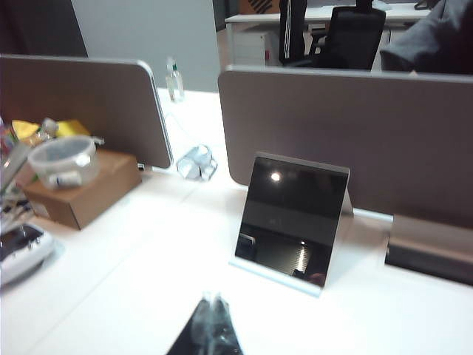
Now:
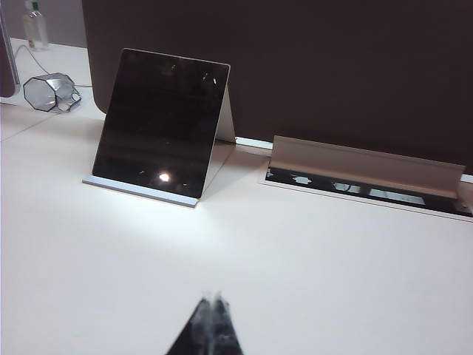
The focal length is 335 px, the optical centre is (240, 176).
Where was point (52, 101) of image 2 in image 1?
[198, 173]
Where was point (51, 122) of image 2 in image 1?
[198, 192]
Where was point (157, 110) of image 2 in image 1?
[284, 207]
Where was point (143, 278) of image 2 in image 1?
out of view
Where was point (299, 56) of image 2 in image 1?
[419, 151]
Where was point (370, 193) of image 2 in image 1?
out of view
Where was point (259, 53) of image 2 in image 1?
[376, 148]
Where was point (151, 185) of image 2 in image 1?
[283, 269]
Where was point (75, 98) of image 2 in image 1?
[213, 165]
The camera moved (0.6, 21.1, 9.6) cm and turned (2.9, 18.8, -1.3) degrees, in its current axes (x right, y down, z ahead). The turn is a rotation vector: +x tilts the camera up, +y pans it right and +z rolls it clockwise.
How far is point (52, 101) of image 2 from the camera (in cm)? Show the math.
In image 1: (198, 173)
Lens distortion: small
Corrected for the turn = (198, 173) rotated by (-2.9, -18.8, 1.3) degrees = (77, 188)
Parallax in y = 188 − 101 = 87 px
Pixels from centre = 188 − 176 = 12 px
Depth = (focal length × move down − pixels from centre × move ahead) ÷ parallax = (335 × 21.1 − 12 × 9.6) ÷ 87 = (7068.5 − 115.2) ÷ 87 = 6953.3 ÷ 87 = 79.9 cm
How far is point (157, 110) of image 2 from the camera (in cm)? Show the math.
In image 1: (284, 207)
Lens distortion: small
Corrected for the turn = (284, 207) rotated by (-2.9, -18.8, 1.3) degrees = (172, 225)
Parallax in y = 225 − 110 = 115 px
Pixels from centre = 225 − 176 = 49 px
Depth = (focal length × move down − pixels from centre × move ahead) ÷ parallax = (335 × 21.1 − 49 × 9.6) ÷ 115 = (7068.5 − 470.4) ÷ 115 = 6598.1 ÷ 115 = 57.4 cm
